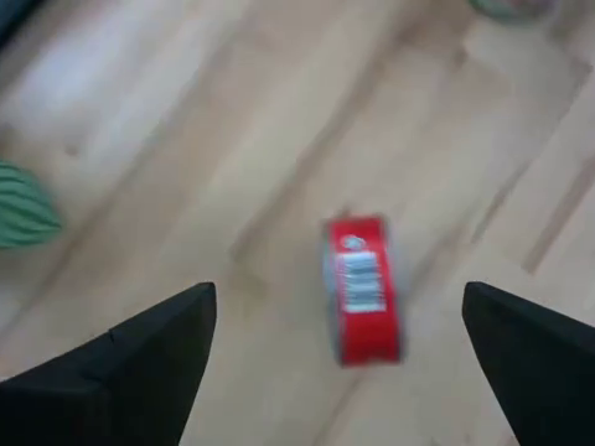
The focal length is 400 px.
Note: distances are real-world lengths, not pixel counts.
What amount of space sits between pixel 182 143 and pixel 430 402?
0.806 ft

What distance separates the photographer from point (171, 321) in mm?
80

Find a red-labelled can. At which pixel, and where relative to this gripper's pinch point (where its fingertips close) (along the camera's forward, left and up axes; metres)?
(363,289), offset (0.080, -0.019, -0.011)

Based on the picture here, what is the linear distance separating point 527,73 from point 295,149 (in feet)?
0.582

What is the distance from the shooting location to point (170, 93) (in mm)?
296

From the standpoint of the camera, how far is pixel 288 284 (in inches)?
10.77

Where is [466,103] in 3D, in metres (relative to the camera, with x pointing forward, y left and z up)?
(0.286, -0.122, 0.086)

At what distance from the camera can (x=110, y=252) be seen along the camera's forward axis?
281 mm

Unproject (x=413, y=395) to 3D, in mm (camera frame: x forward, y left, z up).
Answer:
(260, -76, -114)

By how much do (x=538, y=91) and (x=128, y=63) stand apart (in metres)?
0.301

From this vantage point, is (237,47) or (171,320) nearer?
(171,320)

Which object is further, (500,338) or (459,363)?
(459,363)

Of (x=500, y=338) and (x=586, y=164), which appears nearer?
(x=500, y=338)

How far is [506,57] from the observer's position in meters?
0.289

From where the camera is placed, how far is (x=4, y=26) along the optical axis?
29.6 cm

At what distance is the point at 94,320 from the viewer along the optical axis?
276 mm

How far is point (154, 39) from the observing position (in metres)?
0.302

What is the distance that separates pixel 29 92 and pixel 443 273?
326mm
